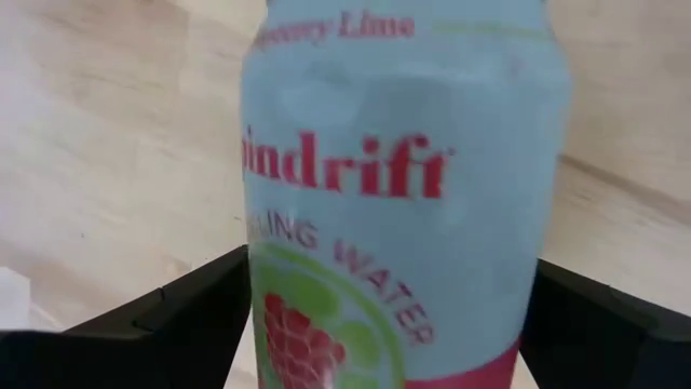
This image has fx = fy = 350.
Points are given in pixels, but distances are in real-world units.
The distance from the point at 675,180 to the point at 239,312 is 4.9 inches.
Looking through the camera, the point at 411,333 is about 2.5 inches away.
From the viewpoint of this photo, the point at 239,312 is 3.6 inches away.
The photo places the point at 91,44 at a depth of 5.0 inches.
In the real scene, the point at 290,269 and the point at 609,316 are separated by 2.3 inches, point to point.
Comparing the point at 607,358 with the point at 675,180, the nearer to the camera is the point at 607,358.
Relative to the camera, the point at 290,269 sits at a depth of 2.6 inches.
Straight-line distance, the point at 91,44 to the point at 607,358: 6.9 inches.
